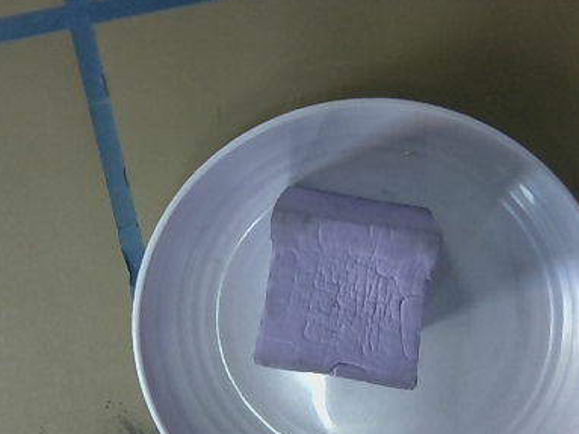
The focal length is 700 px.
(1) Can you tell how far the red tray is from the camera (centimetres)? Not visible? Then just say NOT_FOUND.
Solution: NOT_FOUND
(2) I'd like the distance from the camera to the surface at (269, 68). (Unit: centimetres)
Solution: About 29.4 cm
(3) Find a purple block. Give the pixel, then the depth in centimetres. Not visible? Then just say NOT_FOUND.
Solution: (345, 289), 24.6 cm
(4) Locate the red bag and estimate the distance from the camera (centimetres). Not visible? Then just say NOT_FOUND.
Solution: NOT_FOUND
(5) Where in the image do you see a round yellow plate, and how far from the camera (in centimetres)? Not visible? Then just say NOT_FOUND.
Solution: NOT_FOUND
